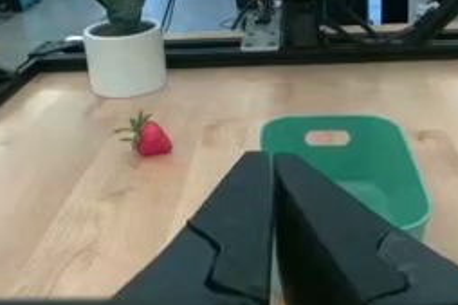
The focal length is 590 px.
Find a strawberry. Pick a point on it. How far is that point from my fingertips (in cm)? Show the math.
Where the fingertips would meet: pixel (275, 183), depth ≈ 11.0 cm
Strawberry: pixel (150, 139), depth ≈ 54.1 cm
Ahead = object depth - fingertip depth = 54.1 - 11.0 = 43.1 cm
Right of the fingertips ≈ -7.5 cm
Down from the fingertips ≈ 3.5 cm
Total distance = √(ahead² + right² + down²) = √(43.1² + (-7.5)² + 3.5²) = 43.9 cm
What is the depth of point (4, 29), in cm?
427.4
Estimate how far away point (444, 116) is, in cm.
58.1
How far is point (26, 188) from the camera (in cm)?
50.3
